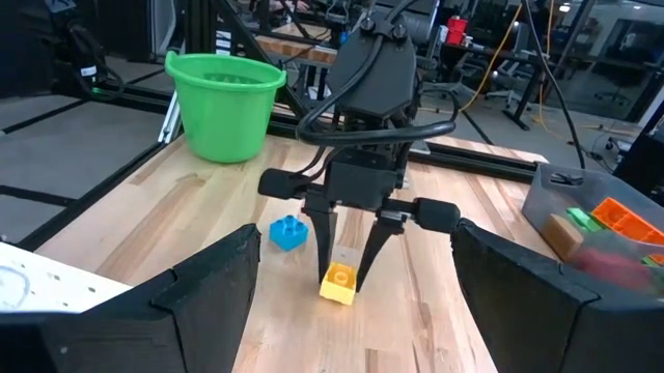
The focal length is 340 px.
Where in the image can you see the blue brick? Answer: [288, 233]
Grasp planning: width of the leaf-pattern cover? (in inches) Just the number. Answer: Not in the image.
